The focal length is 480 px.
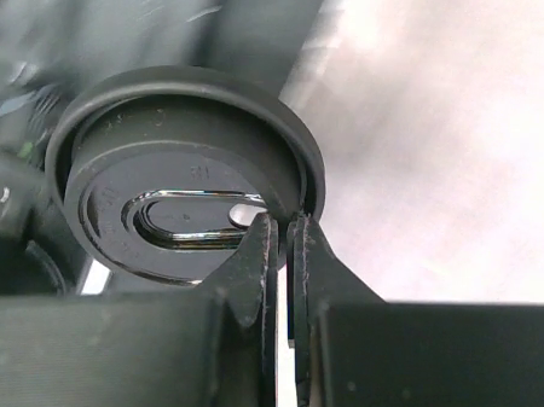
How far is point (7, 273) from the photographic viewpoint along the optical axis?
0.701 ft

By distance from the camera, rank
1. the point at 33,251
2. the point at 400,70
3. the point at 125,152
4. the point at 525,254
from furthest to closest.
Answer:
the point at 33,251 > the point at 525,254 > the point at 400,70 > the point at 125,152

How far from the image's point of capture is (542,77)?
16.7cm

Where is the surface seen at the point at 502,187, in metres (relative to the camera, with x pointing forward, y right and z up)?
(0.192, 0.096, 0.007)

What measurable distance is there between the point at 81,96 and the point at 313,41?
0.284 ft

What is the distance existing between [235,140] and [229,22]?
71 millimetres

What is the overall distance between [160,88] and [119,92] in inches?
0.44

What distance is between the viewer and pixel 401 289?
0.226 meters

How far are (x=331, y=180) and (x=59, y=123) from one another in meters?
0.108

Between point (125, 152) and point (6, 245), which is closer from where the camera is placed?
point (125, 152)

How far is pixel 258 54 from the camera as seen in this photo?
18.2 cm

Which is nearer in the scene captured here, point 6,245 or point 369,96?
point 369,96

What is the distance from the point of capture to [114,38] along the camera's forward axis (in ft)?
0.591

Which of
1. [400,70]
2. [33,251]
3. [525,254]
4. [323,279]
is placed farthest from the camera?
[33,251]

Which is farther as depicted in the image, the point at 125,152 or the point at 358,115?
the point at 358,115

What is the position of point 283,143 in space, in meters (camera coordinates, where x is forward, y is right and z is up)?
(0.138, 0.003, 0.018)

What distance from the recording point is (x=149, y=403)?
36 millimetres

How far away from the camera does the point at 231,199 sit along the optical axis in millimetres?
137

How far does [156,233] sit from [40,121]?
90 mm

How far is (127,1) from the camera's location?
0.567 ft

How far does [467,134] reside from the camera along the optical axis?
18.2 centimetres

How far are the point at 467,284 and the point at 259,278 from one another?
15.8 cm

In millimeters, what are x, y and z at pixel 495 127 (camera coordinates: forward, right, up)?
(179, 87, 30)
